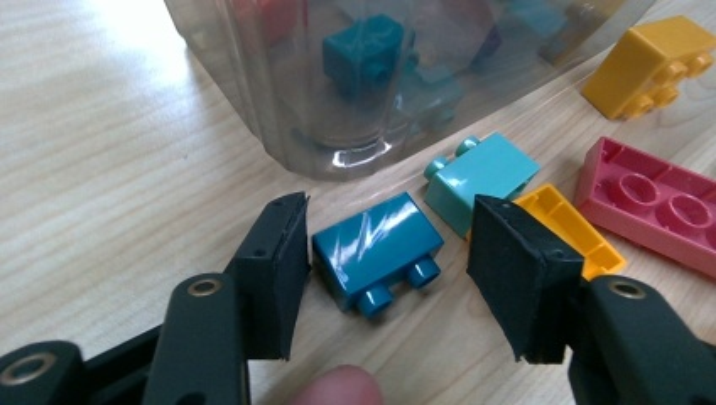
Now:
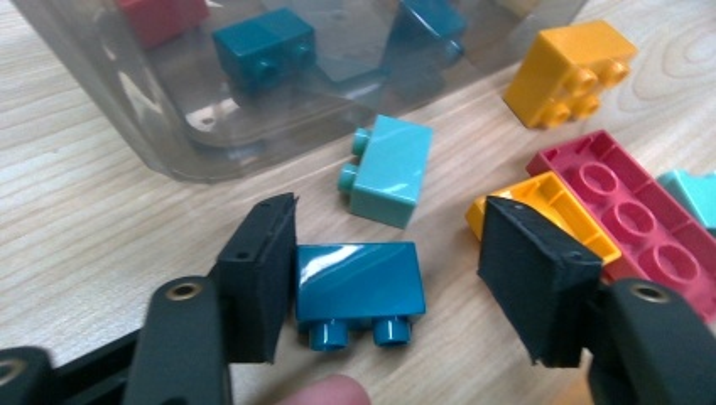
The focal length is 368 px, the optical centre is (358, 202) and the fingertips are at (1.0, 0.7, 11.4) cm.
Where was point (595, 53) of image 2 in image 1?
[683, 46]
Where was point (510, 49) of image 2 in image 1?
[589, 47]
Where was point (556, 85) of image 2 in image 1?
[645, 77]
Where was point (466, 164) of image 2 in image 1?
[563, 155]
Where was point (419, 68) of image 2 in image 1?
[513, 65]
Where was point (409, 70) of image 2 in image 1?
[502, 68]
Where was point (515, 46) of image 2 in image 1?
[594, 43]
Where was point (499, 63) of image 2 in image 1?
[577, 60]
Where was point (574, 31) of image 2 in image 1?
[661, 27]
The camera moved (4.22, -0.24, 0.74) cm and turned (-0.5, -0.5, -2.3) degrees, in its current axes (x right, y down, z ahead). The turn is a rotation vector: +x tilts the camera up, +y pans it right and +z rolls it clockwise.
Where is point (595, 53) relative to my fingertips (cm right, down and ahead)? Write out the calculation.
In image 1: (683, 46)
Lens distortion: small
With the camera's turn undone = (683, 46) rotated by (0.5, 0.5, 2.3) degrees = (696, 54)
Parallax in x = 696 - 595 = 101 px
Pixels from centre = 696 - 358 = 338 px
Depth = (focal length * move right - pixels from centre * move ahead) / parallax = (368 * 4.22 - 338 * 0.74) / 101 = (1552.96 - 250.12) / 101 = 1302.84 / 101 = 12.9 cm
Right of the camera = (x - centre x) * depth / focal length = (595 - 358) * 12.9 / 368 = 8.3 cm
Down from the camera = (y - centre y) * depth / focal length = (53 - 202) * 12.9 / 368 = -5.2 cm
From the fingertips = (right, down, depth) - fingertips = (8.3, -5.2, 12.9) - (1.0, 0.7, 11.4) = (7.3, -5.9, 1.5) cm
Between the fingers? no
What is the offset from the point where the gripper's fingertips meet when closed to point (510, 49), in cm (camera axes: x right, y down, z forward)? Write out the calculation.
In image 1: (589, 47)
Lens distortion: small
With the camera's turn undone = (589, 47) rotated by (0.5, 0.5, 2.3) degrees = (601, 52)
Parallax in x = 601 - 510 = 91 px
Pixels from centre = 601 - 358 = 243 px
Depth = (focal length * move right - pixels from centre * move ahead) / parallax = (368 * 4.22 - 243 * 0.74) / 91 = (1552.96 - 179.82) / 91 = 1373.14 / 91 = 15.1 cm
Right of the camera = (x - centre x) * depth / focal length = (510 - 358) * 15.1 / 368 = 6.2 cm
Down from the camera = (y - centre y) * depth / focal length = (49 - 202) * 15.1 / 368 = -6.3 cm
From the fingertips = (right, down, depth) - fingertips = (6.2, -6.3, 15.1) - (1.0, 0.7, 11.4) = (5.2, -7.0, 3.7) cm
Between the fingers? no
